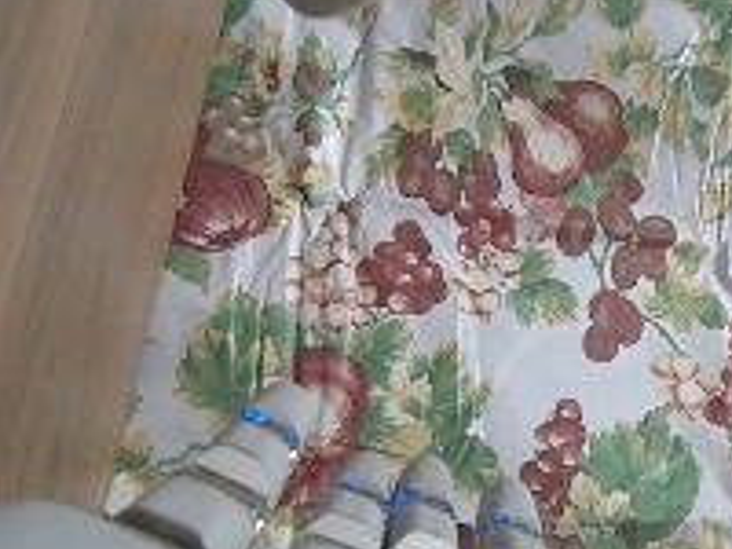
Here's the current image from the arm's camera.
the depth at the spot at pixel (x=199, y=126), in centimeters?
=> ~59.0 cm.
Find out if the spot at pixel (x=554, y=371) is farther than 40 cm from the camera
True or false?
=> True.
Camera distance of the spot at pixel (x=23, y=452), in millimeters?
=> ~394 mm.
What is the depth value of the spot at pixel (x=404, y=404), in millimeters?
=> ~523 mm.
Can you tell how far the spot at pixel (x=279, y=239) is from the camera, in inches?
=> ~22.3 in.
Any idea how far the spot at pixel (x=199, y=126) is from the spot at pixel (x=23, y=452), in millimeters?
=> ~256 mm.
